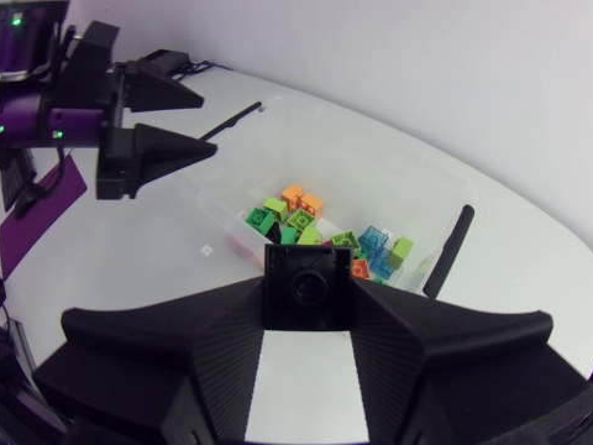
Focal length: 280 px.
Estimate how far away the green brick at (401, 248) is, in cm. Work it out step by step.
True size ≈ 4.2 cm
Opposite edges: (390, 266), (408, 239)
Apparent size = √((408 - 390)² + (266 - 239)²) = 32 px
Distance from the camera = focal length · true size / apparent size = 280 · 4.2 / 32 = 36.8 cm
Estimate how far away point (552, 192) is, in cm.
43.0
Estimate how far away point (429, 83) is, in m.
0.488
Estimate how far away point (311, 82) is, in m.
0.674
